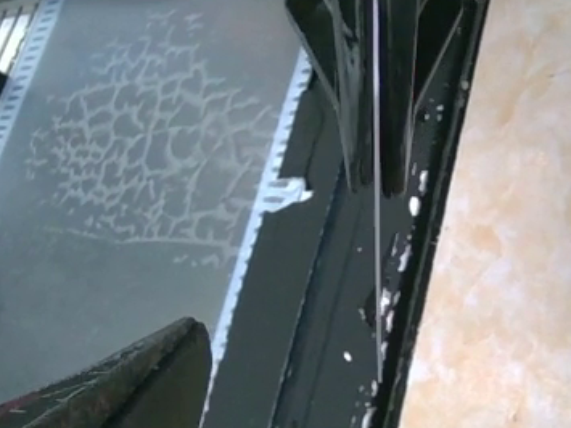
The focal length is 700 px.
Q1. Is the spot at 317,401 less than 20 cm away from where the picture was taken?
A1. No.

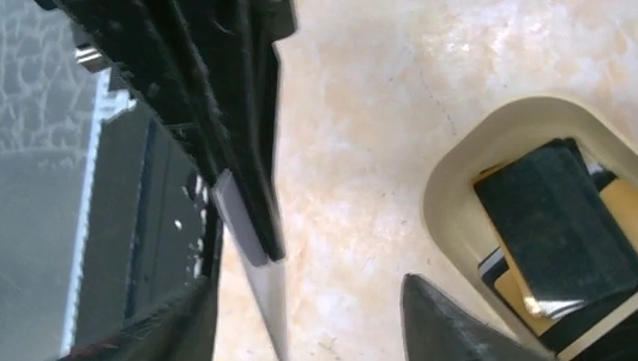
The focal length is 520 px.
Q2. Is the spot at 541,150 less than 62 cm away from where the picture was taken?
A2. Yes.

